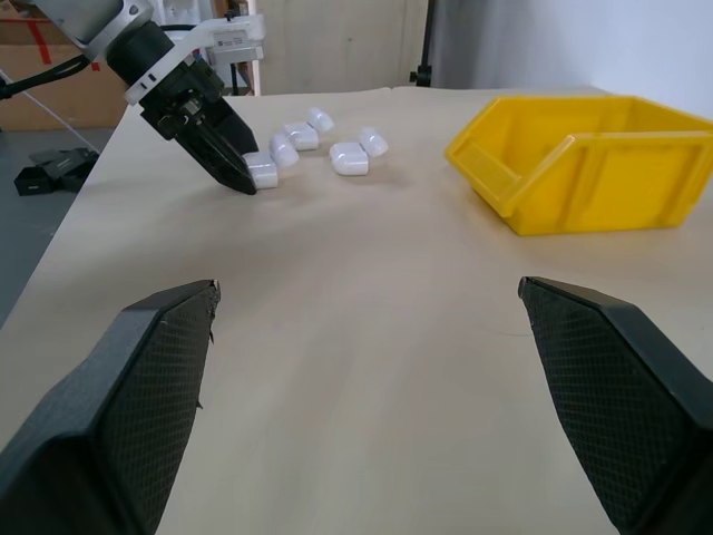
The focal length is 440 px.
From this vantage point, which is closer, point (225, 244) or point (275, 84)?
point (225, 244)

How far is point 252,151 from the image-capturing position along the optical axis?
0.389 metres

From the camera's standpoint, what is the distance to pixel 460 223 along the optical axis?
1.113 ft

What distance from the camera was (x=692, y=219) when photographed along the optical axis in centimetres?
34.6

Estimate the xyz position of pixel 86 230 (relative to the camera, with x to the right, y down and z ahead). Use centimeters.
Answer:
(-19.3, -3.2, 32.1)

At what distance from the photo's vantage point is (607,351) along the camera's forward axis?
0.070 m

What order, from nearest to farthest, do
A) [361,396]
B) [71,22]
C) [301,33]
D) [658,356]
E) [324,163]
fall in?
1. [658,356]
2. [361,396]
3. [71,22]
4. [324,163]
5. [301,33]

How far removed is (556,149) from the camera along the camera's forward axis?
0.279 metres

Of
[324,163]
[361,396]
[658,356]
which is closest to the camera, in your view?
[658,356]

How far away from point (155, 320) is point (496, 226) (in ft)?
0.993

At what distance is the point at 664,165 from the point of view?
29.7 cm

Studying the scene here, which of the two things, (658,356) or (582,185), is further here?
(582,185)

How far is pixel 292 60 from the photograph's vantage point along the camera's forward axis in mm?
928

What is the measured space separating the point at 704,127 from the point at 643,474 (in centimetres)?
36.5

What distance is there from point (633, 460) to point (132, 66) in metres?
0.353

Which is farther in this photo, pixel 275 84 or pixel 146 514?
pixel 275 84

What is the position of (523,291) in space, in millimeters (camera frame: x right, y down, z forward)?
(41, 4, 105)

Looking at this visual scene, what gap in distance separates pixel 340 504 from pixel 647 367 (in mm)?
124

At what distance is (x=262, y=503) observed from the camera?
15.5 centimetres

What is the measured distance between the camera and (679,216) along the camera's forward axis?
0.328 meters

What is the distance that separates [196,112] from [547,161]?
0.250 m

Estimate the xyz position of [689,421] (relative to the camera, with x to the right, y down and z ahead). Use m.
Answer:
(0.044, 0.019, 0.056)
